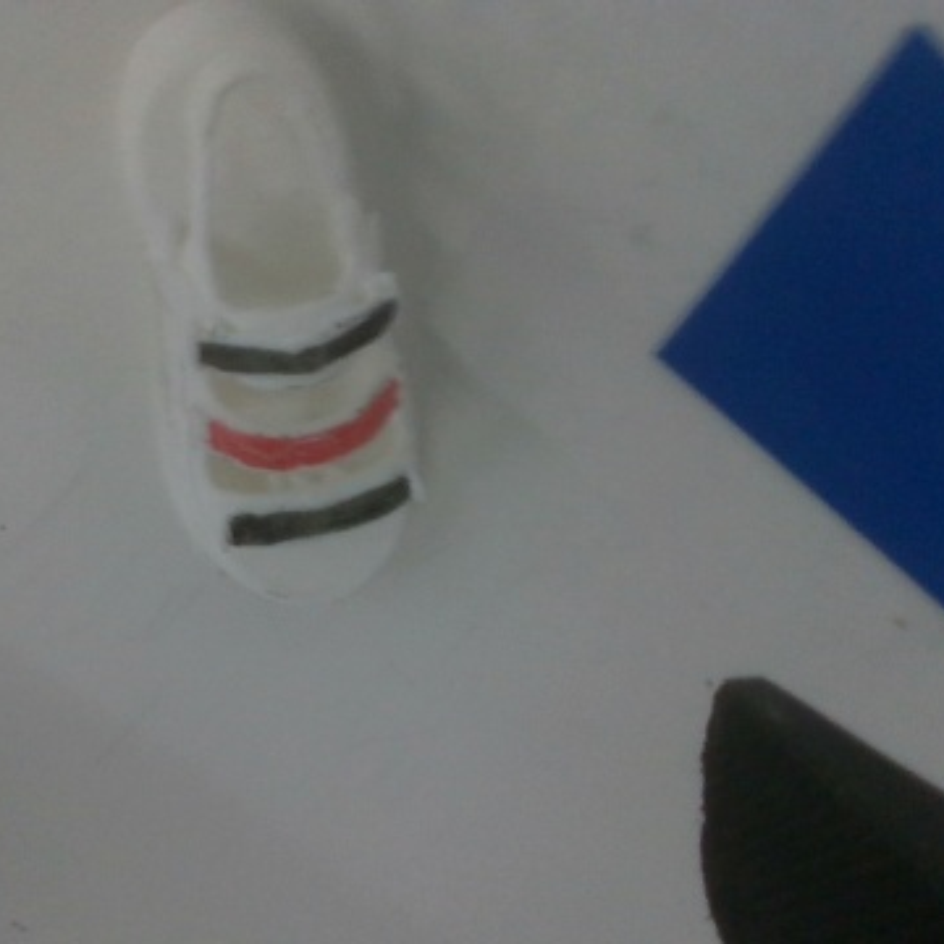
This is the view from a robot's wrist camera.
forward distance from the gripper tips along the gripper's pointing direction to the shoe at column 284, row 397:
13 cm
